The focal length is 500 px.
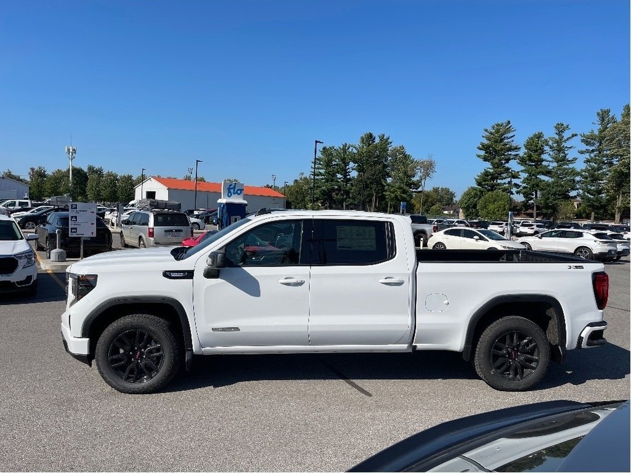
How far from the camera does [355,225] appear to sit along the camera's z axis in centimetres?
525

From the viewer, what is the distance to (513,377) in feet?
17.0

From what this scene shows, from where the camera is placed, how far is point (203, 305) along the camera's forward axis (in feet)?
16.0

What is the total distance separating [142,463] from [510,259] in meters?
4.89

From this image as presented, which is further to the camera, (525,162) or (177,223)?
(525,162)

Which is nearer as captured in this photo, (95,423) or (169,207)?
(95,423)

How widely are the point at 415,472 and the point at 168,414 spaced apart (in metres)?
2.94

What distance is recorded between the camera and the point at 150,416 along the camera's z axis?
4.38 meters

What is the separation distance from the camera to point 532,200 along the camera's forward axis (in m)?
73.9

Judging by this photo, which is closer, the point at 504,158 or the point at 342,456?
the point at 342,456

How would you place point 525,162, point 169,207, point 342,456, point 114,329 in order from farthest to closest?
point 525,162 → point 169,207 → point 114,329 → point 342,456

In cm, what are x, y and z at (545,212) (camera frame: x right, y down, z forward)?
(3415, -361, 7469)

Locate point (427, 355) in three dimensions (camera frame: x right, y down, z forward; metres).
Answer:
(1.43, 1.53, 6.45)

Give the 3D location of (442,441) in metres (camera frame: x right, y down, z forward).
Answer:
(0.62, 1.00, 2.46)

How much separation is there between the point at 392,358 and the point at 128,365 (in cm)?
314

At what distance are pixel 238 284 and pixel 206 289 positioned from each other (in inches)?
12.4

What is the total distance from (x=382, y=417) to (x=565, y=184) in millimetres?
74866

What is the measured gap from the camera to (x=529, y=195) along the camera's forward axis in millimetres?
73000

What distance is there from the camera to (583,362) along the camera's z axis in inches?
248

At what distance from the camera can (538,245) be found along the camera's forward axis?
79.7ft

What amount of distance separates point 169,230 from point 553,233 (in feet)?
57.5

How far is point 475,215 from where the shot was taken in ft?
245

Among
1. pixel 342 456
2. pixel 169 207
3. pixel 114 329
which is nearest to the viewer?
pixel 342 456
